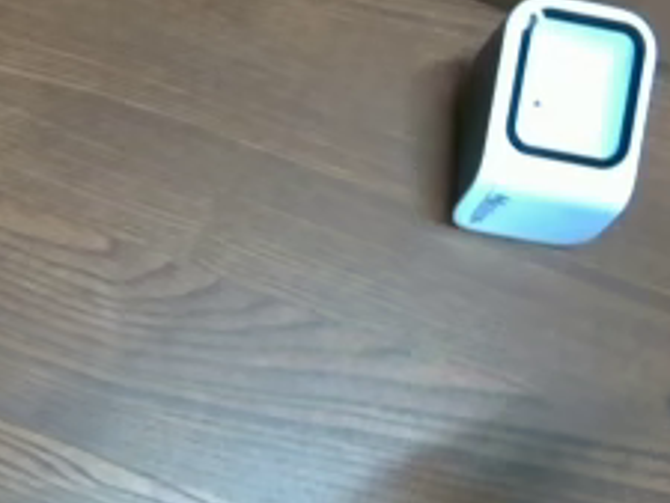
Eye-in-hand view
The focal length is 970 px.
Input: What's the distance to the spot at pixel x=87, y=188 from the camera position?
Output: roughly 562mm
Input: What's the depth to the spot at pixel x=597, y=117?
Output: roughly 597mm
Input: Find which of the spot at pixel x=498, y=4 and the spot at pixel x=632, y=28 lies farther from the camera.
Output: the spot at pixel x=498, y=4
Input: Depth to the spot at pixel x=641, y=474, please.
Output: roughly 604mm
